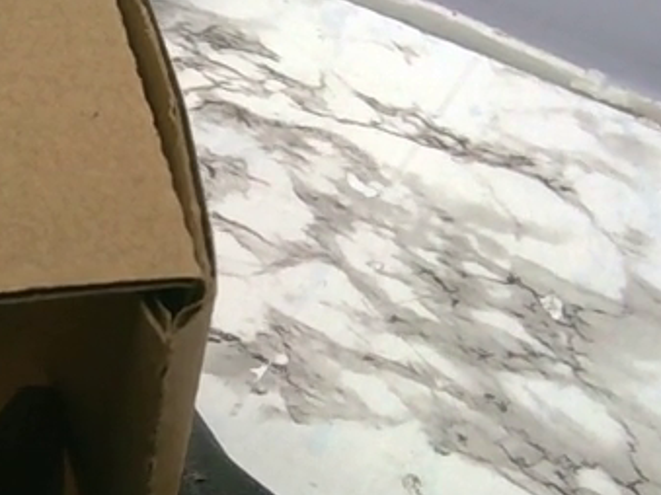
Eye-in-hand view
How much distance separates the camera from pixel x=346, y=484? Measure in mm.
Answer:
261 mm
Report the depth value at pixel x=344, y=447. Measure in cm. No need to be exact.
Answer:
27 cm
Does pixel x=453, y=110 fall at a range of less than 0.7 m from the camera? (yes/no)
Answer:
yes
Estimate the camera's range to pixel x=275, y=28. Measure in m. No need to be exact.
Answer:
0.43 m
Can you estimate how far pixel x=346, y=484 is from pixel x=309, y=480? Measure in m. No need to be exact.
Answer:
0.01 m
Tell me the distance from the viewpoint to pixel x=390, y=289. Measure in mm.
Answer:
323 mm
